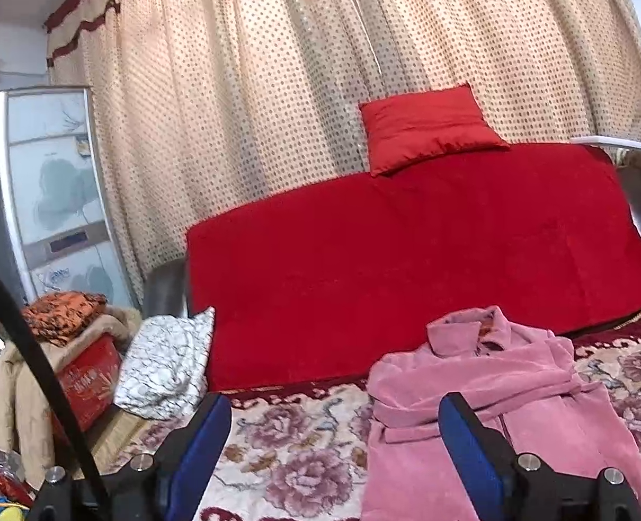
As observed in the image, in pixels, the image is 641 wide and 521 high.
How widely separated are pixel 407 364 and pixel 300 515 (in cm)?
36.2

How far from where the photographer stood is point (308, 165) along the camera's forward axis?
3.549 feet

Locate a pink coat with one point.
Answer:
(488, 423)

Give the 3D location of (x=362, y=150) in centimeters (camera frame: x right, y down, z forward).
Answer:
(13.7, -37.3, 104.2)

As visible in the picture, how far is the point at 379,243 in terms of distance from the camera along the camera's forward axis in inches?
31.29

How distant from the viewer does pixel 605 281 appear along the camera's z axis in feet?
1.82

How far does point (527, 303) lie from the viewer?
614mm

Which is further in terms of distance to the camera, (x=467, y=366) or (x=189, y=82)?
(x=189, y=82)

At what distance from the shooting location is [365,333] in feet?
2.35

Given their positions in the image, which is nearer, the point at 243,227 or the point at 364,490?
the point at 364,490

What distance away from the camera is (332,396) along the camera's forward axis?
1.929 ft

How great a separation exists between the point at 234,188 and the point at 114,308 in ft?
1.91

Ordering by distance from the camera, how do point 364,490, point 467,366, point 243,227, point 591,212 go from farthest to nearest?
point 243,227 → point 591,212 → point 467,366 → point 364,490

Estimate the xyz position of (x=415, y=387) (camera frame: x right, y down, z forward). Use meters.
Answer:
(0.152, 0.199, 0.472)

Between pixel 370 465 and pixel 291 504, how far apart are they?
123 mm

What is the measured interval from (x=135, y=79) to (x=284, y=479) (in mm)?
1468

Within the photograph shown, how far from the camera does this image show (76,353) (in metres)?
0.56

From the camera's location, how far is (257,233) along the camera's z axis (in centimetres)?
92.3
